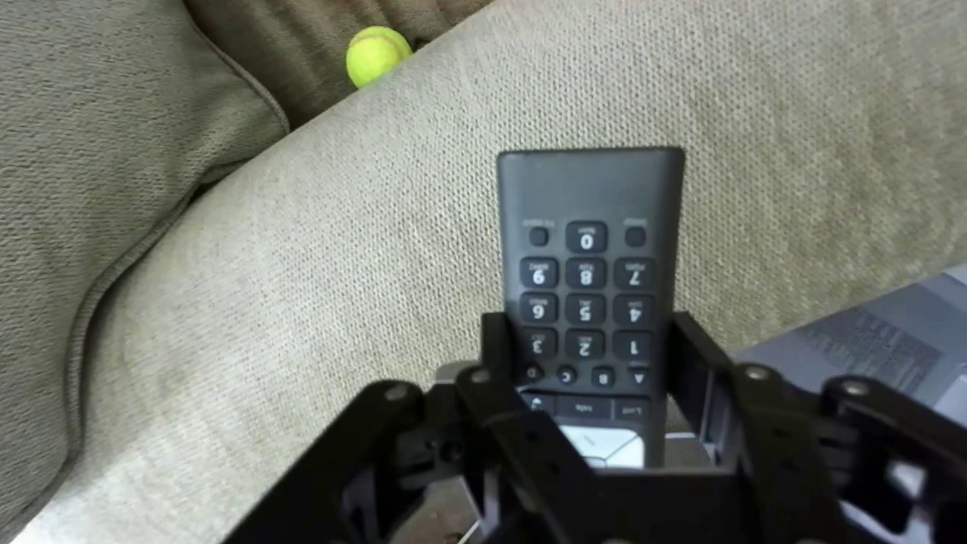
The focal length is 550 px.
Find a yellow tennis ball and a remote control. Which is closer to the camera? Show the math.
Yellow tennis ball: pixel (378, 51), depth: about 47.4 cm
Remote control: pixel (589, 199), depth: about 14.3 cm
Compare the depths: 14.3 < 47.4
Closer to the camera: remote control
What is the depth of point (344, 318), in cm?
32.2
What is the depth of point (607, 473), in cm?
9.8
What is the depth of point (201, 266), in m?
0.356
